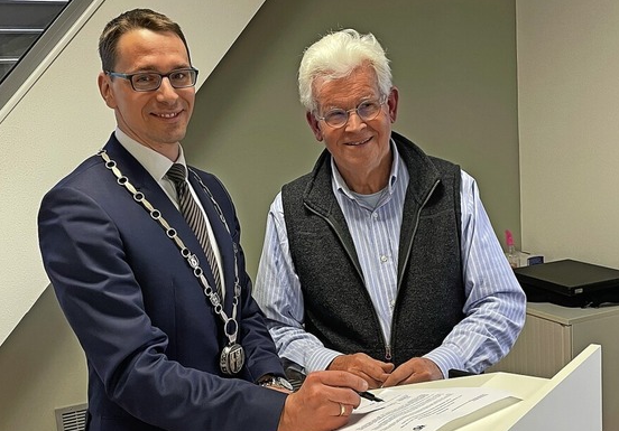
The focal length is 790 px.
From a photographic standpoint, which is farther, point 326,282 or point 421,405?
point 326,282

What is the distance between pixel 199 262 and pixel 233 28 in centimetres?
135

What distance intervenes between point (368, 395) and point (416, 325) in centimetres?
52

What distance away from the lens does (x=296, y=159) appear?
2947 mm

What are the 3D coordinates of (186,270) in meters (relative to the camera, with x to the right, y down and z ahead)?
(-0.22, 0.10, 1.40)

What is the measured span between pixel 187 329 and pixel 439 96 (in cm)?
202

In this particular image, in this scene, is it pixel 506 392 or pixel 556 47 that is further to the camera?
pixel 556 47

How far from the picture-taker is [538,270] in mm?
2984

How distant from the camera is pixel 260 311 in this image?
1660 millimetres

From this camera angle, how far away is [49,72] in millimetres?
2318

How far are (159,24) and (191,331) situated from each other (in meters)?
0.55

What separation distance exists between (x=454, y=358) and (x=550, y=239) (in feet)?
5.51

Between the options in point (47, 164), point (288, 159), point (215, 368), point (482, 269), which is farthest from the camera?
point (288, 159)

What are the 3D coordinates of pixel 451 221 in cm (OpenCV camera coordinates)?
(33, 1, 183)

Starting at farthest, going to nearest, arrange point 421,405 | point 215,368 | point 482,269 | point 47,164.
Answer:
point 47,164 > point 482,269 > point 215,368 > point 421,405

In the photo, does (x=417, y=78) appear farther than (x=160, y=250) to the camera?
Yes

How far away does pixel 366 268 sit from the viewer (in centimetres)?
183

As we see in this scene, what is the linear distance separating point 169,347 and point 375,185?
706 millimetres

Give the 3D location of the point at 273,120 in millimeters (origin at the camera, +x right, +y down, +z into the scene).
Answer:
(-133, -349, 2892)

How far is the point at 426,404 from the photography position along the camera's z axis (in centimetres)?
121

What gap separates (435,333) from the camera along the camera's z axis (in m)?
1.82

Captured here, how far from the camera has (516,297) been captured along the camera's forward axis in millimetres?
1846

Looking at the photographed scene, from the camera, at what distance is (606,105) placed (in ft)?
9.47
